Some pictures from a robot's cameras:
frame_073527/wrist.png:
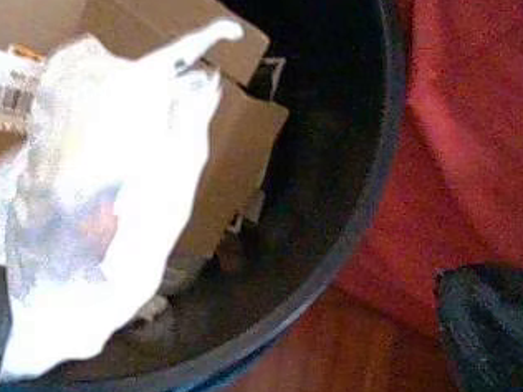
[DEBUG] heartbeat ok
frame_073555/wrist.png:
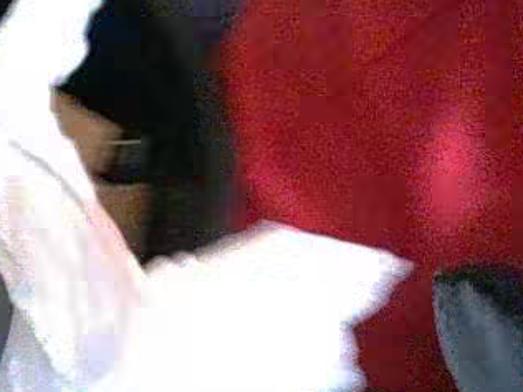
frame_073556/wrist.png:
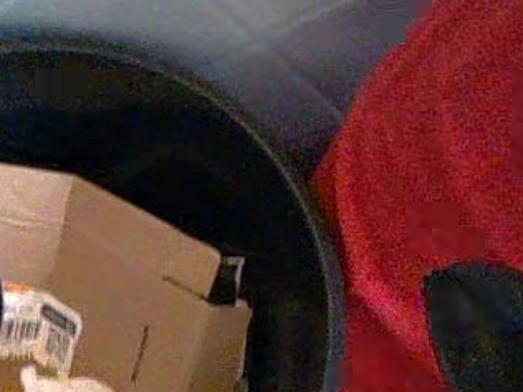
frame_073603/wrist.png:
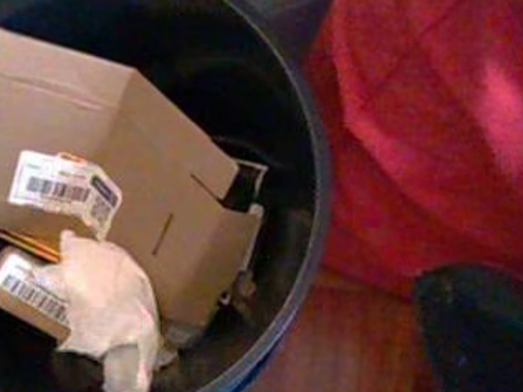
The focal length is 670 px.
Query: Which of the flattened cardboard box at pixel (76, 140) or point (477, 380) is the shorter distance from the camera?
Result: point (477, 380)
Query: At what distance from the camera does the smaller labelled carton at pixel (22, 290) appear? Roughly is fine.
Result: roughly 17 in
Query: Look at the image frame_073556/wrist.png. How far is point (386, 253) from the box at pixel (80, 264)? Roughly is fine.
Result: roughly 7 in
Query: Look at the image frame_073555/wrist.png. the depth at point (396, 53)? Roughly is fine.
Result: roughly 9 in
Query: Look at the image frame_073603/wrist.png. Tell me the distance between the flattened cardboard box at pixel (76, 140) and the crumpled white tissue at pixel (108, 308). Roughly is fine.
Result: roughly 5 in
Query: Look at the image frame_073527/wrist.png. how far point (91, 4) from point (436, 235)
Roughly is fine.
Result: roughly 9 in
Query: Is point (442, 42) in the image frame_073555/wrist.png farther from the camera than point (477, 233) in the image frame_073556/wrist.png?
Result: no
